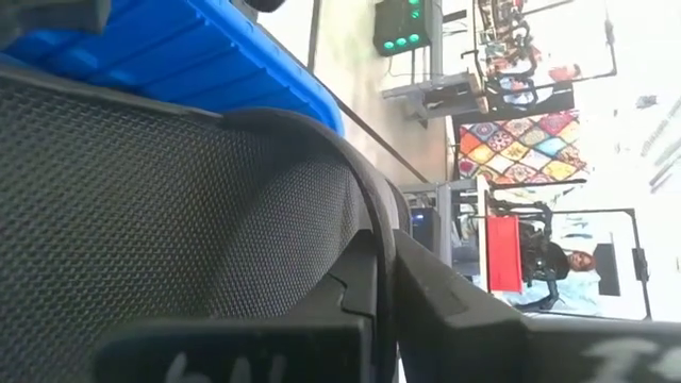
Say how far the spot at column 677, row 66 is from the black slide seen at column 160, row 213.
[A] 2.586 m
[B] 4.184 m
[B]
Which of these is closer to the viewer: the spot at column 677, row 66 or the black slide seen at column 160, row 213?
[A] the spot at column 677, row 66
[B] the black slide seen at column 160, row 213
[B]
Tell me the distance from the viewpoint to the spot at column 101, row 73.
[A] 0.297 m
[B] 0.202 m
[A]
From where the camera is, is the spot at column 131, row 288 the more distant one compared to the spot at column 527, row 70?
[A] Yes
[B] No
[B]
